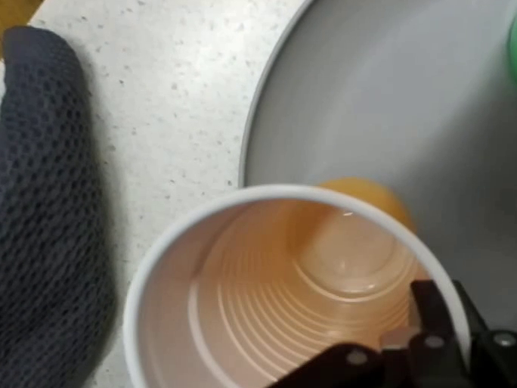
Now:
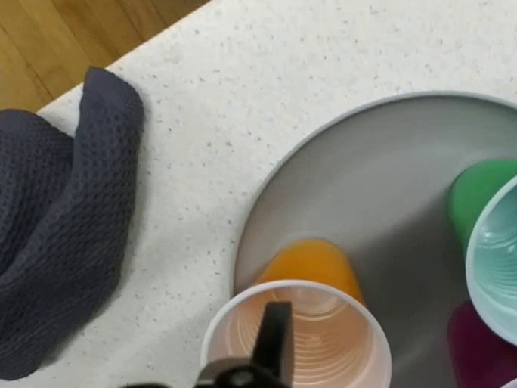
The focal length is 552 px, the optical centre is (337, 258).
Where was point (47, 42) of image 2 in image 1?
hidden
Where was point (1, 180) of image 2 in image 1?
out of view
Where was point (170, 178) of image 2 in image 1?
[140, 147]
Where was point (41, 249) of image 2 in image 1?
out of view
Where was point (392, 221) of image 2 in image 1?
[441, 116]
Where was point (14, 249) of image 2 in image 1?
out of view
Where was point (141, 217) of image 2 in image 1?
[120, 209]
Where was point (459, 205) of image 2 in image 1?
out of view
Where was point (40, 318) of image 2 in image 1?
[21, 367]
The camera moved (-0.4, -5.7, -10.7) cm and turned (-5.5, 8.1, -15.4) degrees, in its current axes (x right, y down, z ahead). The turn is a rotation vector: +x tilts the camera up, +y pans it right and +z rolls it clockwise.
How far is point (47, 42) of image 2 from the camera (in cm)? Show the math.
Match in image 1: hidden, so can't triangulate
Estimated depth ≈ 112.0 cm
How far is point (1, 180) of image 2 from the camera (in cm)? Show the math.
Match in image 1: out of view, so can't triangulate
Estimated depth ≈ 30.5 cm
